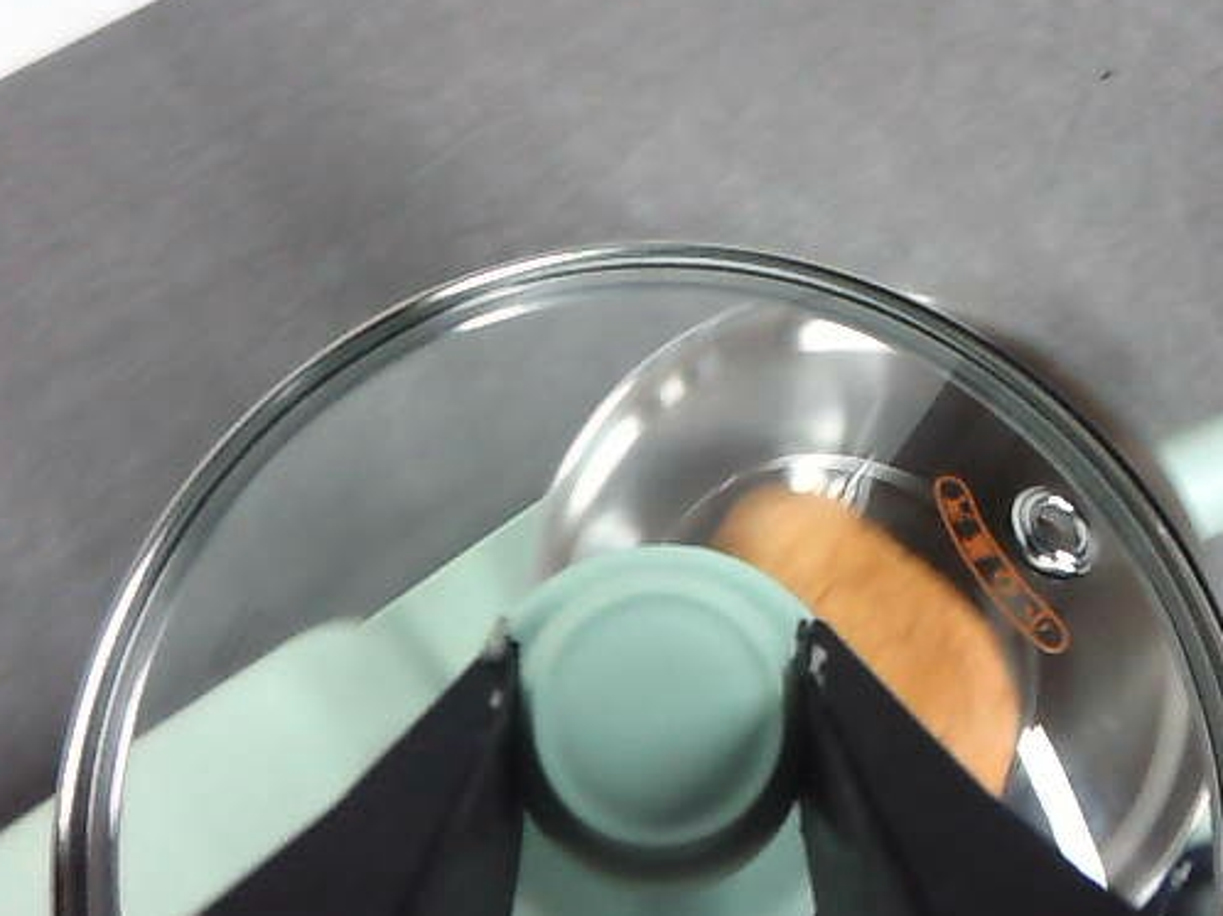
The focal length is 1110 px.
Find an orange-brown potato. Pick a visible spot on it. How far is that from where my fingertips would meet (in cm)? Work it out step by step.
Where the fingertips would meet: pixel (668, 669), depth ≈ 12.3 cm
Orange-brown potato: pixel (900, 622), depth ≈ 17.1 cm
Ahead = object depth - fingertip depth = 17.1 - 12.3 = 4.8 cm
Right of the fingertips ≈ 3.6 cm
Down from the fingertips ≈ 0.4 cm
Total distance = sqrt(ahead^2 + right^2 + down^2) = sqrt(4.8^2 + 3.6^2 + 0.4^2) = 6.0 cm
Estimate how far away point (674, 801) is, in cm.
10.5
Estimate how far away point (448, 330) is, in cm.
16.9
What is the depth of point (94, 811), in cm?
14.4
